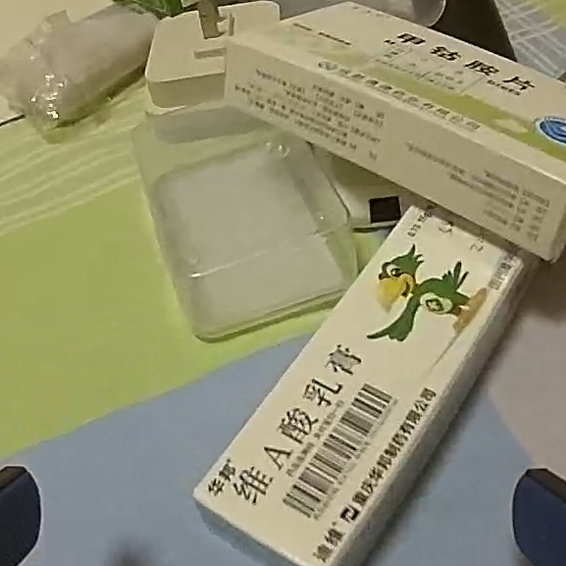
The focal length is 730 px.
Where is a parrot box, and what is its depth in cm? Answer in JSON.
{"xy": [308, 483], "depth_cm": 16.6}
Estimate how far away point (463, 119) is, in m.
0.195
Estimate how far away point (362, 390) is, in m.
0.180
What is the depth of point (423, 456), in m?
0.183
